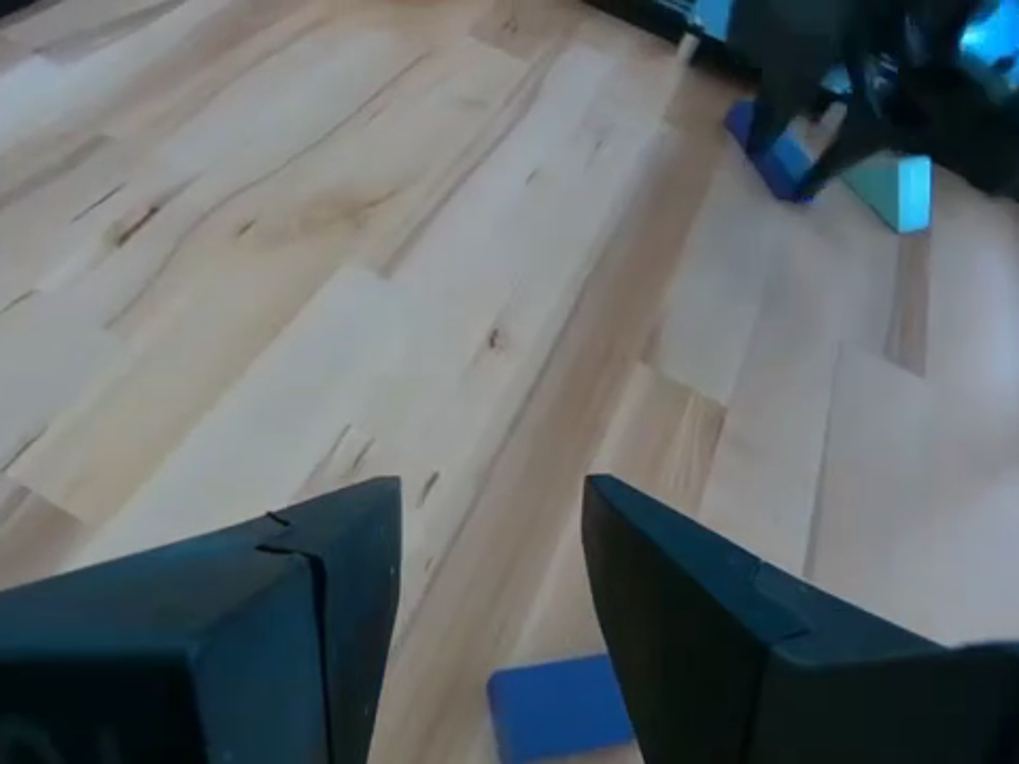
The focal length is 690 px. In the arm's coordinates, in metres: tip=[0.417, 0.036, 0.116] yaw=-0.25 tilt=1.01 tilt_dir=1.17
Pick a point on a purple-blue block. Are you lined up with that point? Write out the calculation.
Purple-blue block: at (557, 707)
Where the gripper would land, going straight down: (373, 695)
Gap right in the image ~ 0.053 m
Gap up in the image ~ -0.003 m
Image right, in the arm's axes = (cos(yaw), sin(yaw)) = (cos(-0.25), sin(-0.25)) = (0.969, -0.247)
Image up, in the arm's axes = (-sin(yaw), cos(yaw)) = (0.247, 0.969)
Move = gap right * image right + gap up * image up = 0.053 * (0.969, -0.247) + (-0.003) * (0.247, 0.969) = (0.051, -0.016) m
Goal = tip + move = (0.417, 0.036) + (0.051, -0.016) = (0.468, 0.020) m
Distance to move = sqrt(0.051**2 + (-0.016)**2) = 0.053 m
Lined up (within 0.02 m)? 0.053 >= 0.02, so no
